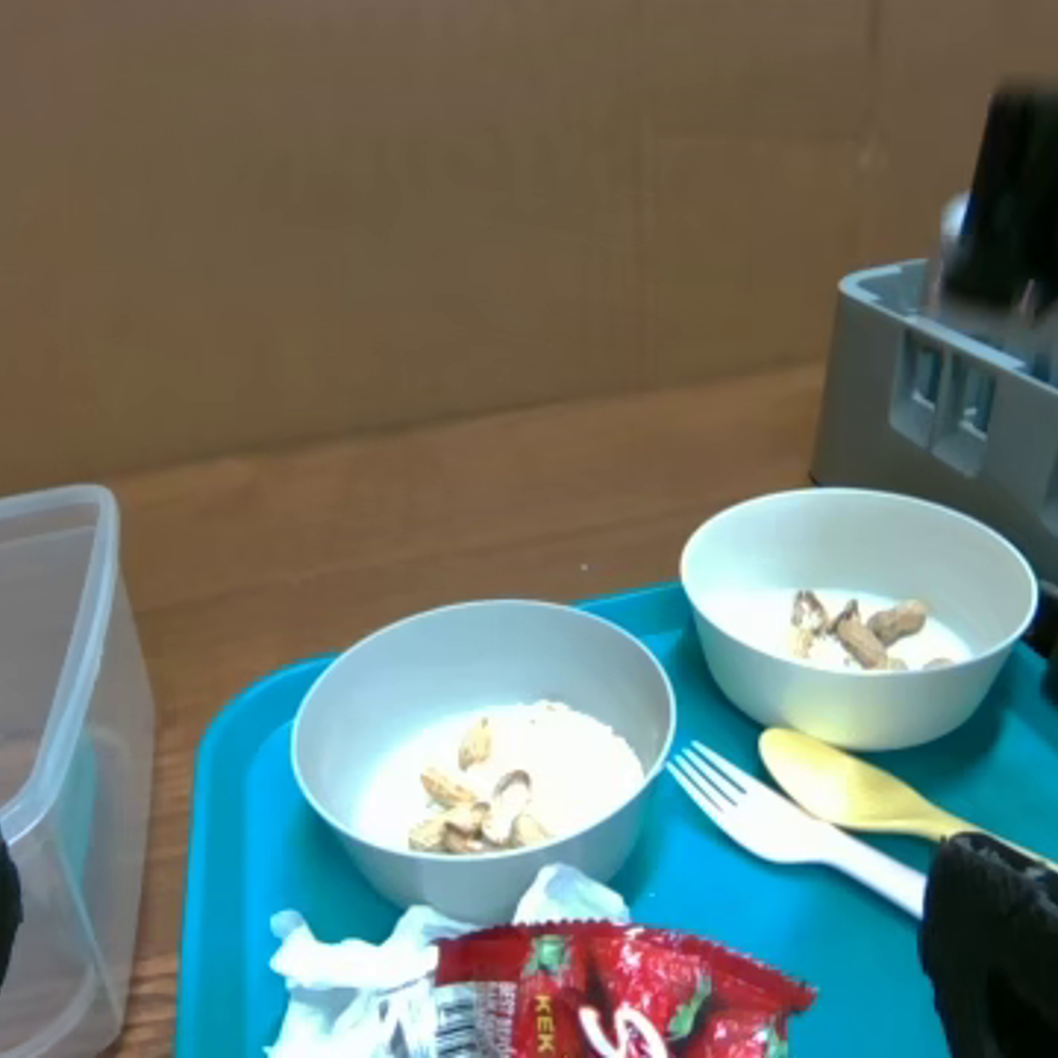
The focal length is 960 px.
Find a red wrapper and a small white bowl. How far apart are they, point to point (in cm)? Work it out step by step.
Red wrapper: at (571, 988), depth: about 19.3 cm
Small white bowl: at (839, 542), depth: about 39.6 cm
Offset across the image: about 15.9 cm
Depth offset = 39.6 - 19.3 = 20.3 cm
Total distance = sqrt(offset across the image^2 + depth offset^2) = sqrt(15.9^2 + 20.3^2) = 25.8 cm
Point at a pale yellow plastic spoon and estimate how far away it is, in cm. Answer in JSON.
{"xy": [844, 792], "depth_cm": 30.8}
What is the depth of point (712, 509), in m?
0.492
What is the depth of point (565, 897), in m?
0.257
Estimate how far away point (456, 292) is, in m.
0.589
